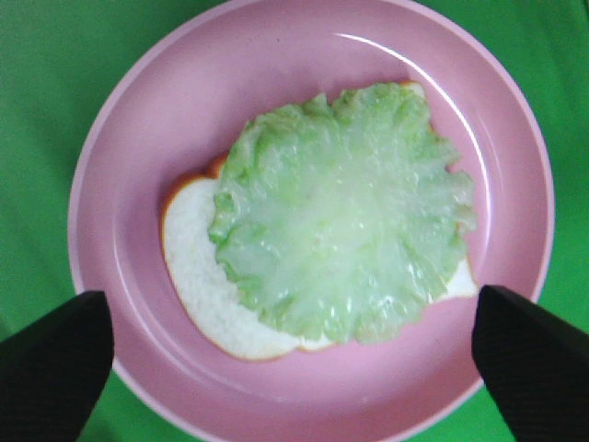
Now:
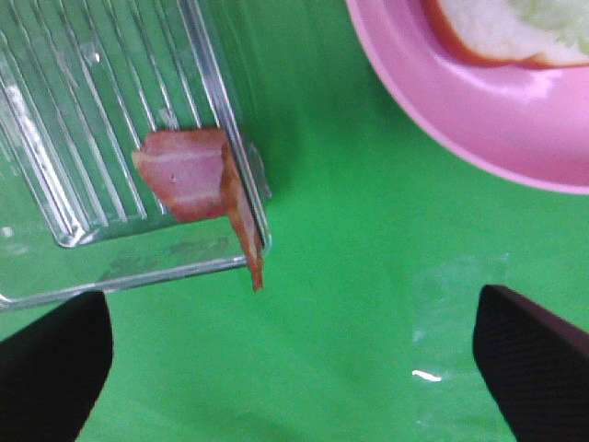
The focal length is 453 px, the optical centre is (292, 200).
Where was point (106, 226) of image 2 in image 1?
out of view
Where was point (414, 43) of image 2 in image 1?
[198, 351]
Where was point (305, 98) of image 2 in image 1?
[114, 414]
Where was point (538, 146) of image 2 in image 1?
[329, 408]
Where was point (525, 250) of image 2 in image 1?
out of view
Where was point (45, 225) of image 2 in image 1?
out of view
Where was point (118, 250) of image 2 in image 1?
out of view
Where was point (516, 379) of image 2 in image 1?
on the gripper
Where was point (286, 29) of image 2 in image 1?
hidden
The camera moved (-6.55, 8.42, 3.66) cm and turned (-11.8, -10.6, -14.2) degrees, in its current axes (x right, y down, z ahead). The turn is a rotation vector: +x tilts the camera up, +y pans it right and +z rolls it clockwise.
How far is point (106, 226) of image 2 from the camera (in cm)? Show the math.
Match in image 1: out of view, so can't triangulate
Estimated depth ~ 24.3 cm
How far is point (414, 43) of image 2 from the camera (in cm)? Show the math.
Match in image 1: (198, 351)
Lens distortion: small
With the camera's turn undone = (198, 351) rotated by (11.8, 10.6, 14.2) degrees = (264, 235)
Parallax in y = 235 - 43 = 192 px
Pixels from centre = 235 - 200 = 35 px
Depth = (focal length * move down - pixels from centre * move ahead) / parallax = (453 * 8.42 - 35 * 3.66) / 192 = (3814.26 - 128.1) / 192 = 3686.16 / 192 = 19.2 cm
